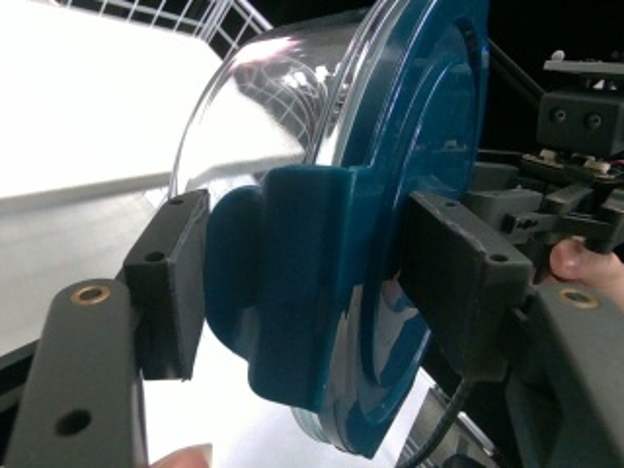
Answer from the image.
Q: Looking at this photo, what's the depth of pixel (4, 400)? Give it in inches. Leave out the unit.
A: 2.5
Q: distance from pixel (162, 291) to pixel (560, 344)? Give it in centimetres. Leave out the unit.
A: 6.6
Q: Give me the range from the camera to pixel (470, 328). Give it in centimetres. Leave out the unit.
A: 8.5
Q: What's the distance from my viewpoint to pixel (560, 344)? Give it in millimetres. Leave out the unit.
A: 65
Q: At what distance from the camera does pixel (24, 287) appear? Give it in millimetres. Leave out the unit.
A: 326
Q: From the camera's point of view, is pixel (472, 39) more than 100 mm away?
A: yep
